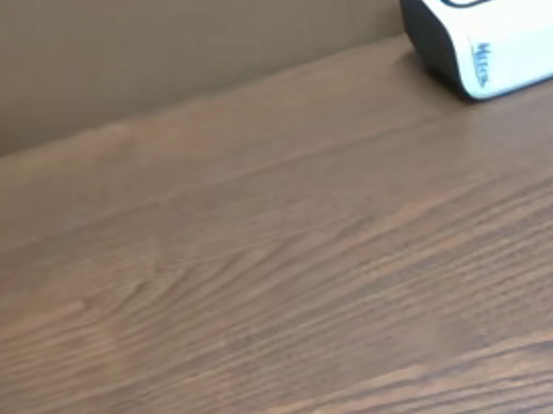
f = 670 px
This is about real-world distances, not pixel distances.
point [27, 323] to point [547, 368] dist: 28 cm
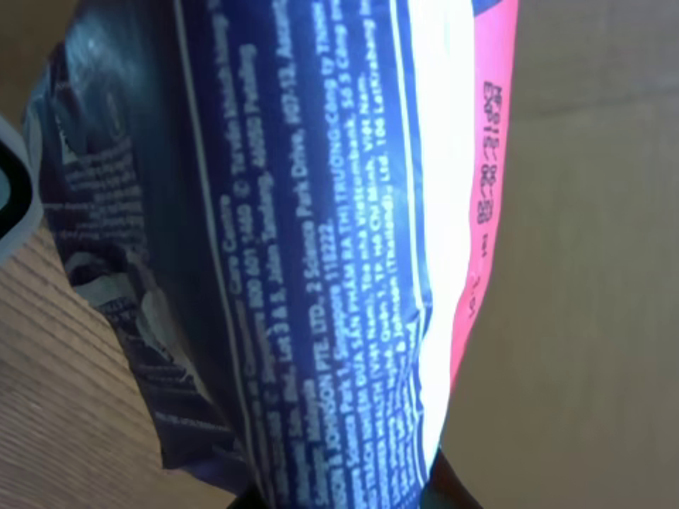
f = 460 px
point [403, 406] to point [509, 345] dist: 28 cm
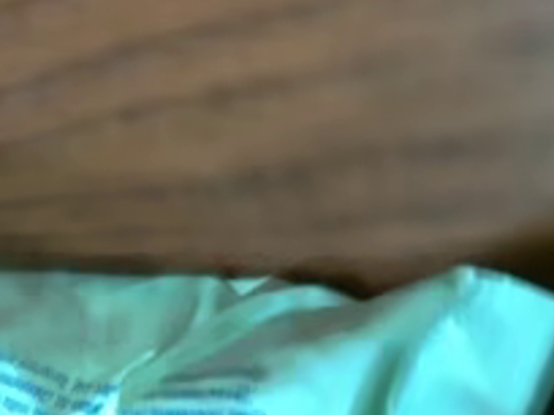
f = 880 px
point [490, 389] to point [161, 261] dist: 5 cm
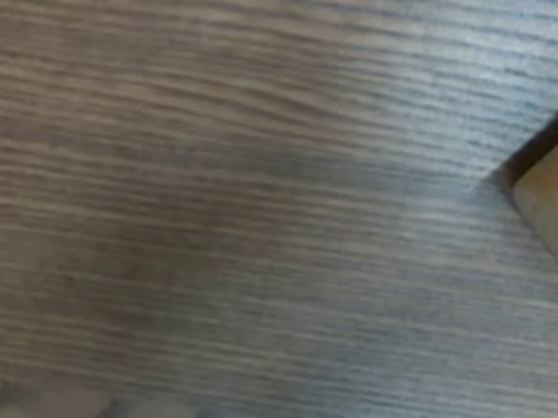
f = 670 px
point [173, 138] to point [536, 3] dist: 12 cm
